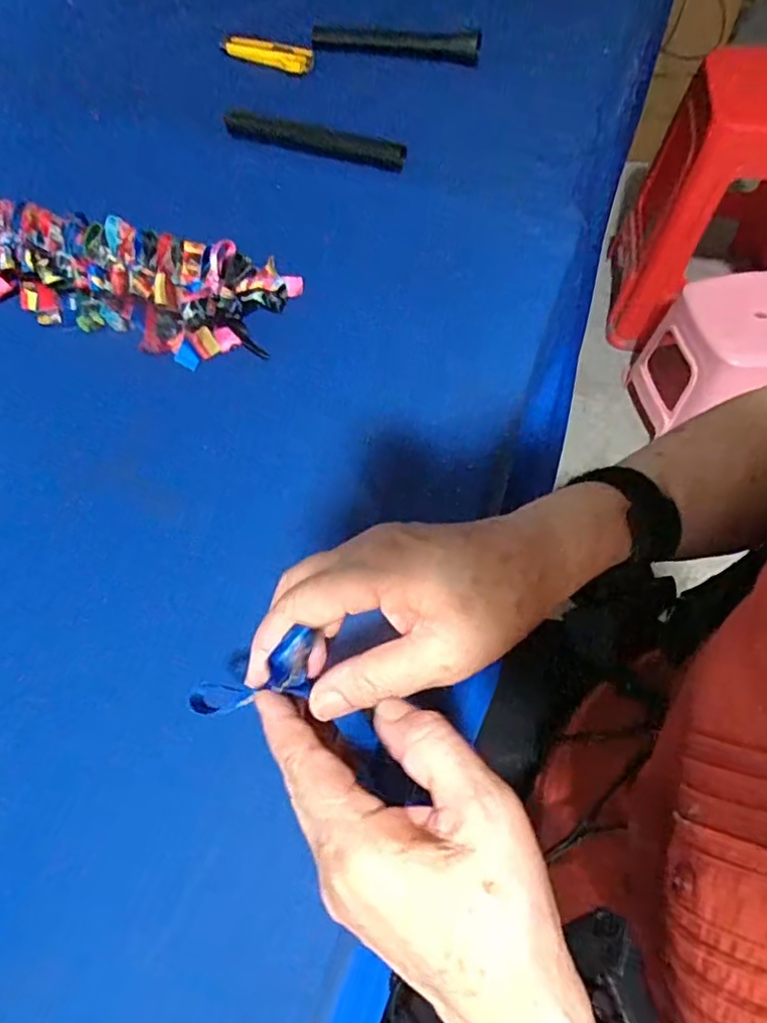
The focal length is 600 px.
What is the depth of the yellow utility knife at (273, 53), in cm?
79.3
